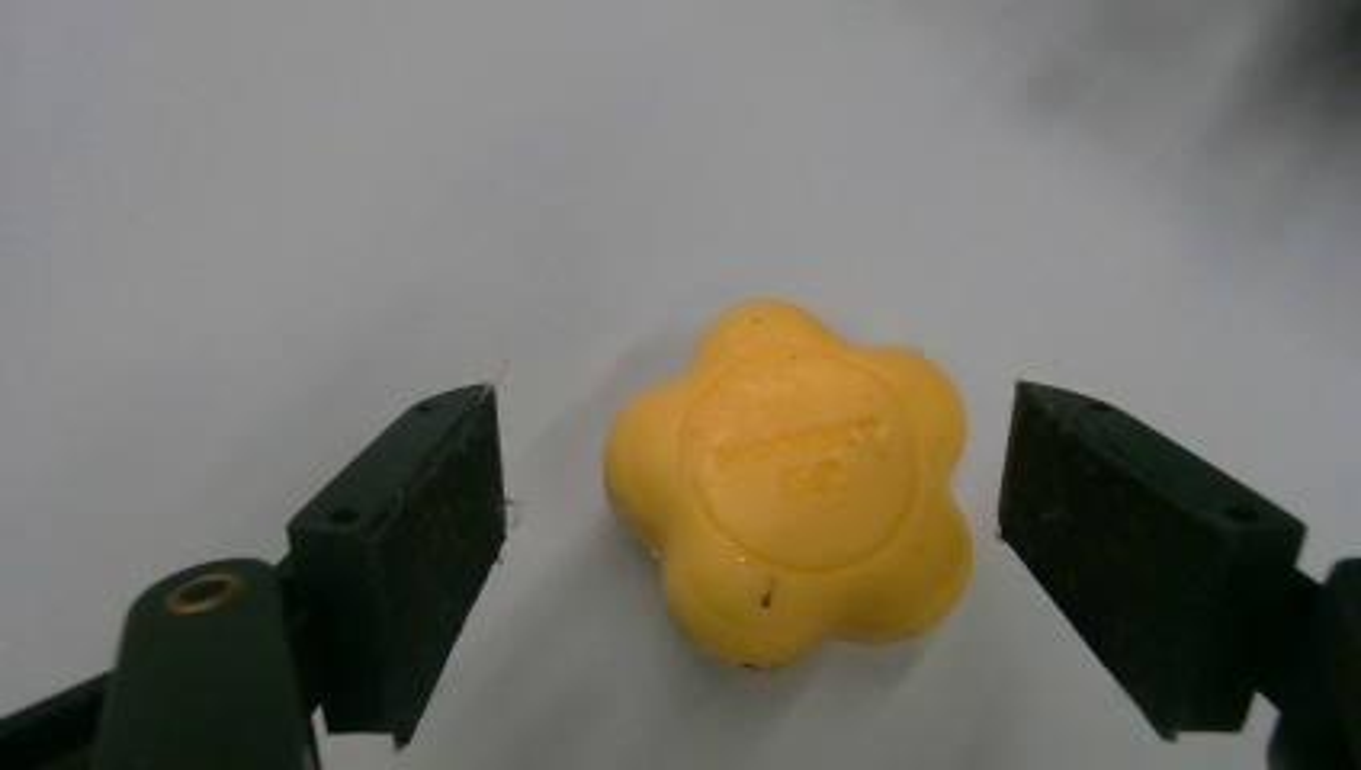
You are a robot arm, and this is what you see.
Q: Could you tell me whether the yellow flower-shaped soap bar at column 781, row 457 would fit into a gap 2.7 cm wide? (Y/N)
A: N
